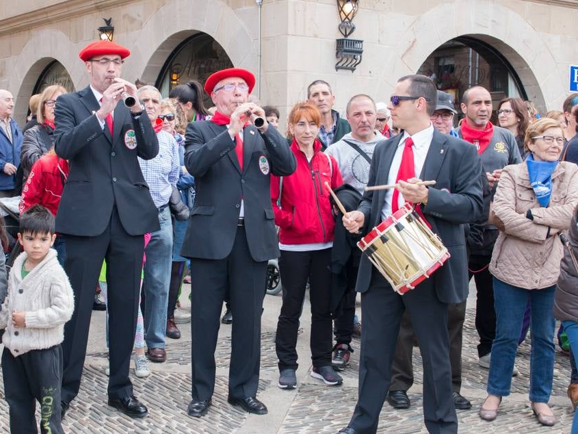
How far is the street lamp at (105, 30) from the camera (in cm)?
1306.6
